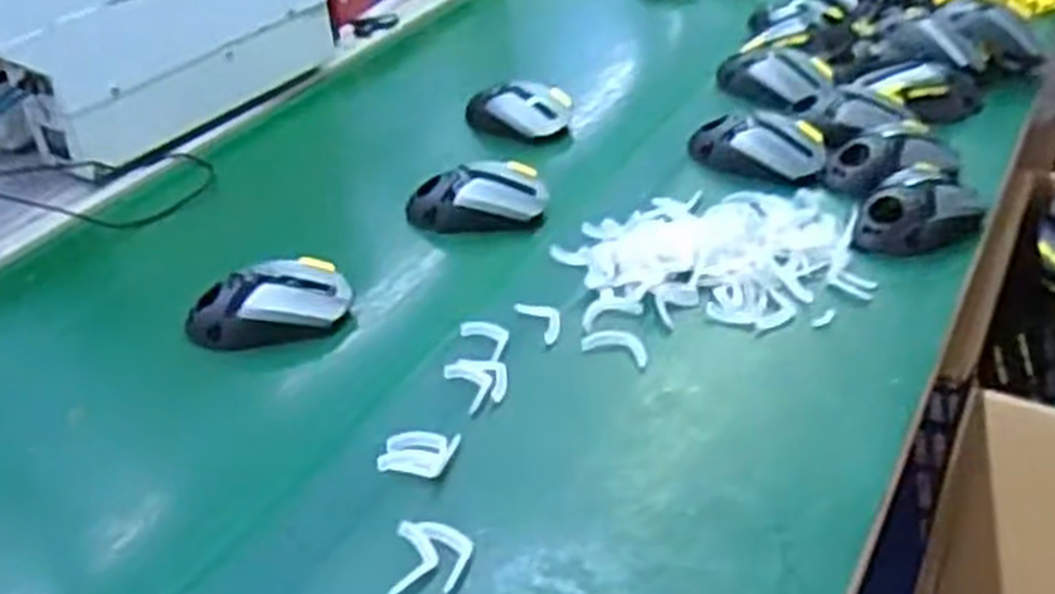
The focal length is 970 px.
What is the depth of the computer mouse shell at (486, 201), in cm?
80.4
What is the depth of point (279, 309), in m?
0.69
